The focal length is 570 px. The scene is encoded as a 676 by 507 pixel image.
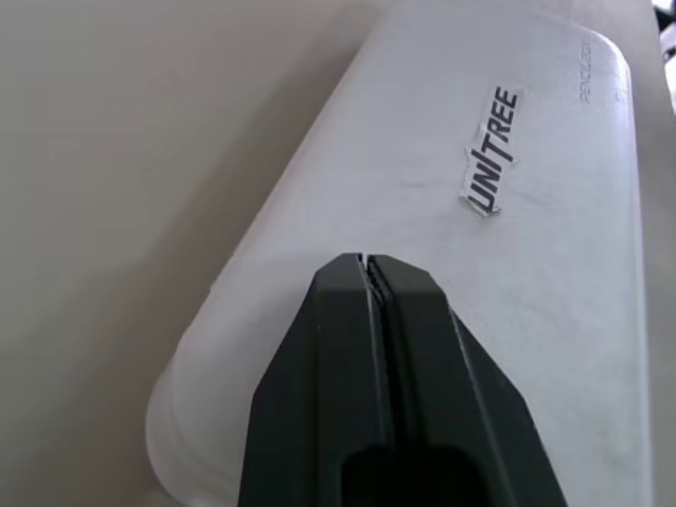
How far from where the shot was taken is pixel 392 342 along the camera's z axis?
7.1 centimetres

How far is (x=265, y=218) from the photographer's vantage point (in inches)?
4.31

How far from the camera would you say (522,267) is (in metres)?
0.12

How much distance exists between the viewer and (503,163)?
0.13 meters

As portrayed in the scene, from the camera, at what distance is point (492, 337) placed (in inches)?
4.12

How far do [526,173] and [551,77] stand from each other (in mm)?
46

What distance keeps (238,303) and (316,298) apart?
2.4 cm

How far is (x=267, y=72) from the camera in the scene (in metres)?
0.16

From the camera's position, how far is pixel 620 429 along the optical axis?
0.10 m

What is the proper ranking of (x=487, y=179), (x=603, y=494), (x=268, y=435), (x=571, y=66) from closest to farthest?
(x=268, y=435) < (x=603, y=494) < (x=487, y=179) < (x=571, y=66)

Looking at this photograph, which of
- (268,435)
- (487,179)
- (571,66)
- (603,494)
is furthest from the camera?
(571,66)

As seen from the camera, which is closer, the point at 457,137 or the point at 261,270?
the point at 261,270

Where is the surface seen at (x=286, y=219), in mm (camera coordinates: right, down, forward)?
(-10, -7, 109)

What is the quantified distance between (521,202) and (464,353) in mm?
68

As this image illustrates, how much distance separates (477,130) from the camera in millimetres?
137

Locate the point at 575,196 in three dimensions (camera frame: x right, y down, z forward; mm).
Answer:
(56, -13, 134)

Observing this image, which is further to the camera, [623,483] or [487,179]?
[487,179]

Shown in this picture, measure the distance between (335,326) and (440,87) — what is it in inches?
3.62

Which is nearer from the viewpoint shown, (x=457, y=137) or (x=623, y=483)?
(x=623, y=483)

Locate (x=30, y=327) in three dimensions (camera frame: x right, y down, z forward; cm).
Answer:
(-5.5, 1.3, 10.1)

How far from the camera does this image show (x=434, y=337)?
6.9 cm

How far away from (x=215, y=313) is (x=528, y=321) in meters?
0.06
